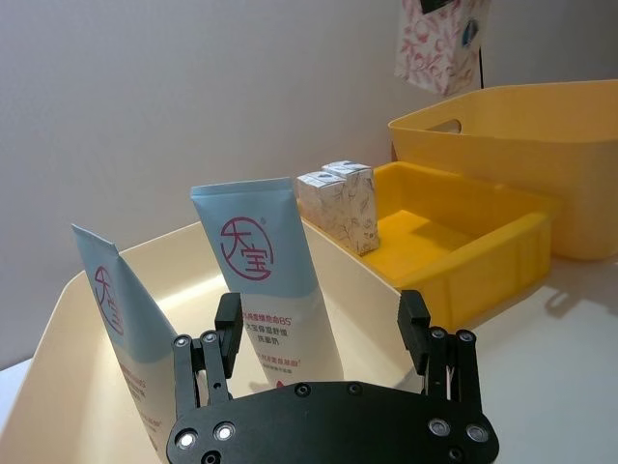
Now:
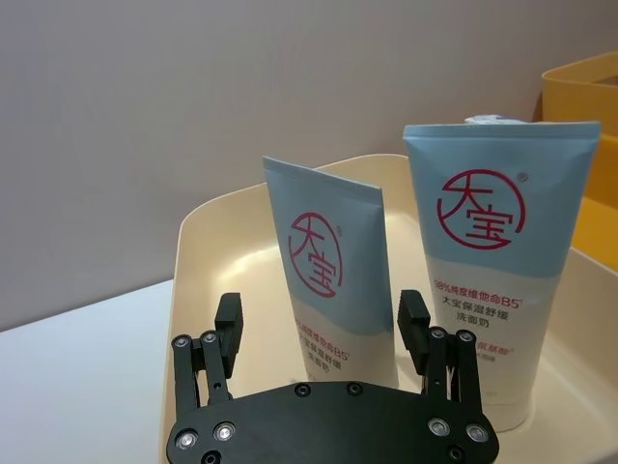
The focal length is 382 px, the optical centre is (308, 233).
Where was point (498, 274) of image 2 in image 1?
[271, 298]
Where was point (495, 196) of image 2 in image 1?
[253, 237]
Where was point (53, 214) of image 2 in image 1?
out of view
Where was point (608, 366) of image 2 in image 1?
[405, 365]
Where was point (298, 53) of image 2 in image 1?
[165, 124]
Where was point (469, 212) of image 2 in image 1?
[242, 251]
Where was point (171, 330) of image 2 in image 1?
[21, 388]
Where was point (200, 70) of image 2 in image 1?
[72, 146]
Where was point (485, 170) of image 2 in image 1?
[241, 217]
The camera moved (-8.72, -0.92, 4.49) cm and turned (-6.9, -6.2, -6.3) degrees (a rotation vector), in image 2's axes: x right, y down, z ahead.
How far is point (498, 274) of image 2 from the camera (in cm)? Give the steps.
In image 1: (271, 298)
Lens distortion: small
Without the rotation = (271, 298) rotated by (6.9, 6.2, 6.3) degrees = (308, 249)
Parallax in x = 308 − 498 = -190 px
Pixels from centre = 308 − 308 = 0 px
Depth = (focal length × move right − pixels from centre × move ahead) ÷ parallax = (382 × (-8.72) − 0 × 4.49) ÷ (-190) = (-3331.04 − 0) ÷ (-190) = -3331.04 ÷ (-190) = 17.5 cm
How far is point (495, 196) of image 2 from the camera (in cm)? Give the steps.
In image 1: (253, 237)
Lens distortion: small
Without the rotation = (253, 237) rotated by (6.9, 6.2, 6.3) degrees = (297, 187)
Parallax in x = 297 − 495 = -198 px
Pixels from centre = 297 − 308 = -11 px
Depth = (focal length × move right − pixels from centre × move ahead) ÷ parallax = (382 × (-8.72) − (-11) × 4.49) ÷ (-198) = (-3331.04 − (-49.39)) ÷ (-198) = -3281.65 ÷ (-198) = 16.6 cm
